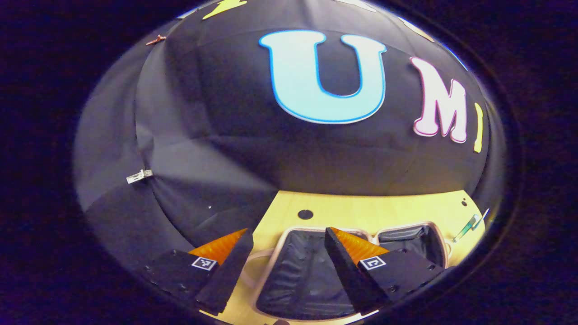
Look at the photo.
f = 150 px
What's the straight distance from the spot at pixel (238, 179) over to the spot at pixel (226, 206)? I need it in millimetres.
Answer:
roughly 138 millimetres
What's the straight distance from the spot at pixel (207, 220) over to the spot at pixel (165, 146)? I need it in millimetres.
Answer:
roughly 348 millimetres
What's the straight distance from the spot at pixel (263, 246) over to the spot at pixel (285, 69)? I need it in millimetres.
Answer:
roughly 520 millimetres
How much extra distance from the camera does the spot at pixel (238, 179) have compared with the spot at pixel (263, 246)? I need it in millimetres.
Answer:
roughly 171 millimetres
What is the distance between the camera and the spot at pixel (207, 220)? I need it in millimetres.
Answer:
roughly 457 millimetres
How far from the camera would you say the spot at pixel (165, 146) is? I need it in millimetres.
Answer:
roughly 349 millimetres
